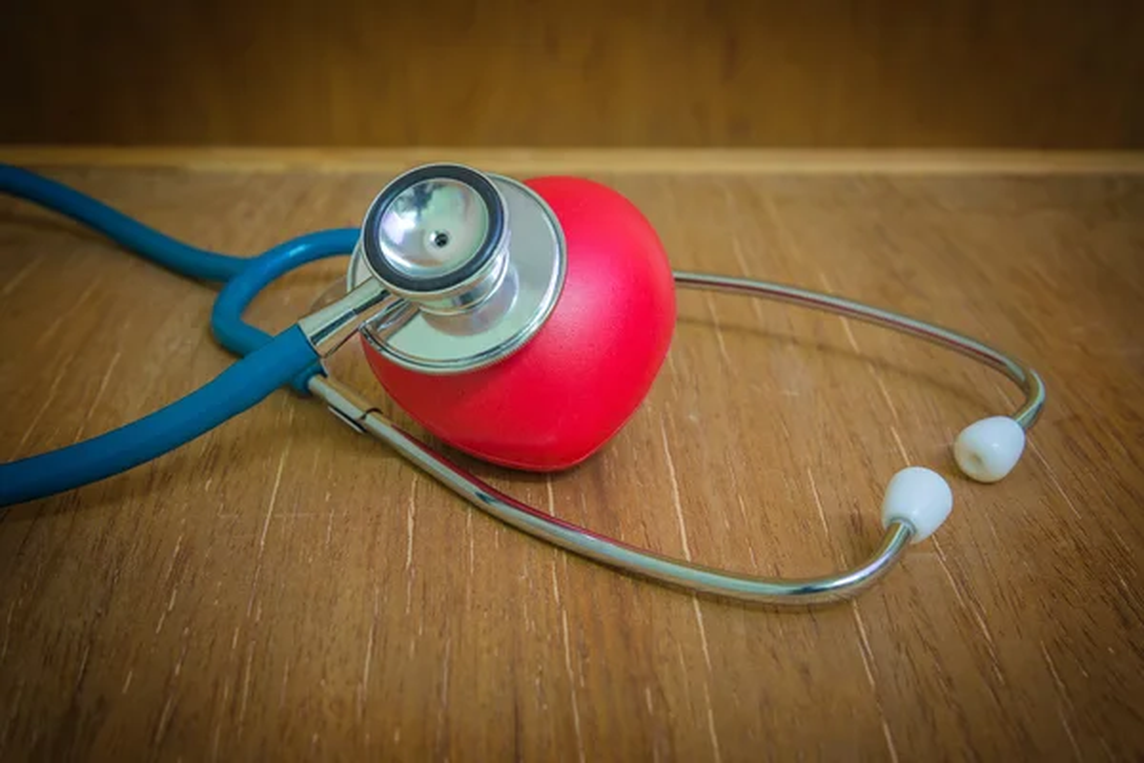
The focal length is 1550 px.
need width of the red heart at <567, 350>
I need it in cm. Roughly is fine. 6 centimeters, roughly.
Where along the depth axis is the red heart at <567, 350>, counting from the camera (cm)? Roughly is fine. It's roughly 32 centimeters from the lens.
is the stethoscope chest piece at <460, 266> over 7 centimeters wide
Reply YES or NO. NO
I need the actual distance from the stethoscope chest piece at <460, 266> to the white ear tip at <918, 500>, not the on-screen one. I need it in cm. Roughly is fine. ~11 centimeters
